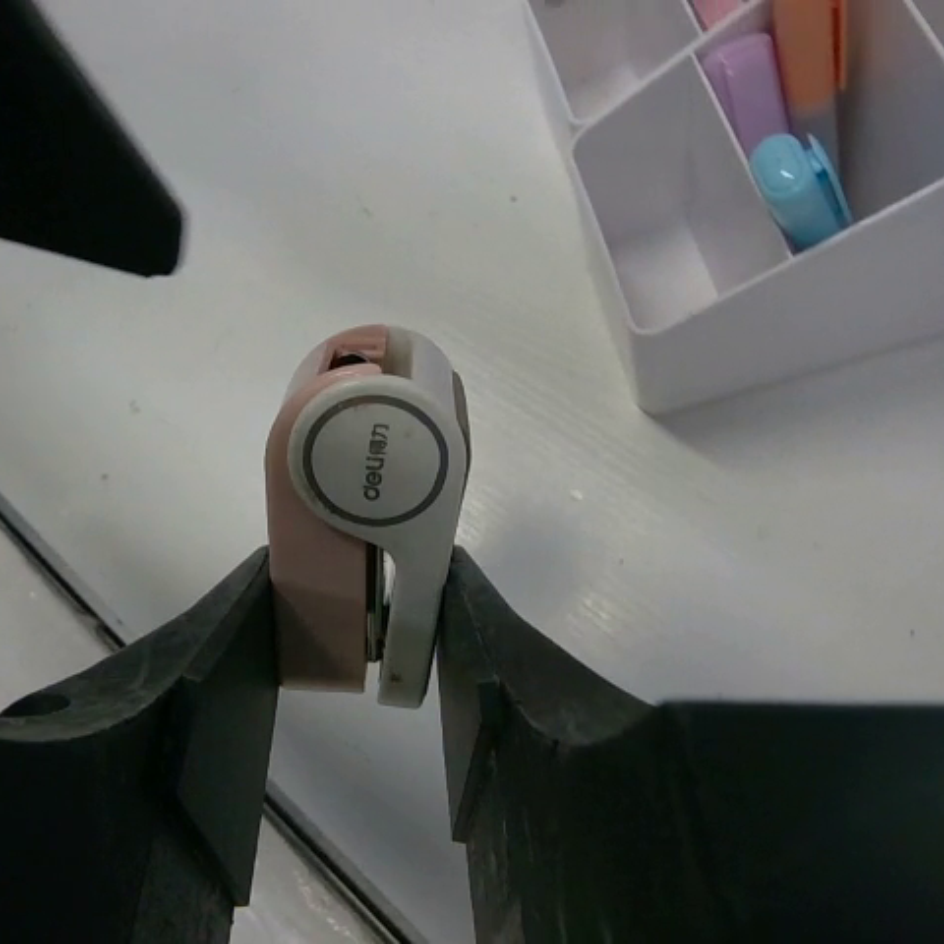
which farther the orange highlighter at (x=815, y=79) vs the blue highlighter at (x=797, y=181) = orange highlighter
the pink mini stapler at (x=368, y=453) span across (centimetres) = 2.9
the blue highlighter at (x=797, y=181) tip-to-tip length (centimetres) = 3.4
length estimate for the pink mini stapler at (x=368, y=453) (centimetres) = 6.2
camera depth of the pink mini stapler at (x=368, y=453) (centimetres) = 11.0
